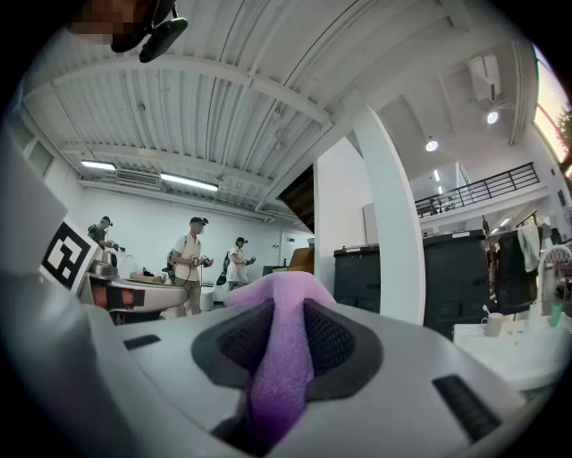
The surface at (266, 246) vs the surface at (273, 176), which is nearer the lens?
The surface at (273, 176)

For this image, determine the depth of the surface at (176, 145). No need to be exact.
1.7 m

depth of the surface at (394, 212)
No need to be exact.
0.6 m

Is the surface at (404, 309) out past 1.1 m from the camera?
No

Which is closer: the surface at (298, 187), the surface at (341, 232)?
The surface at (341, 232)

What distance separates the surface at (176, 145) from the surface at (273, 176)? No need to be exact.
1.9 m

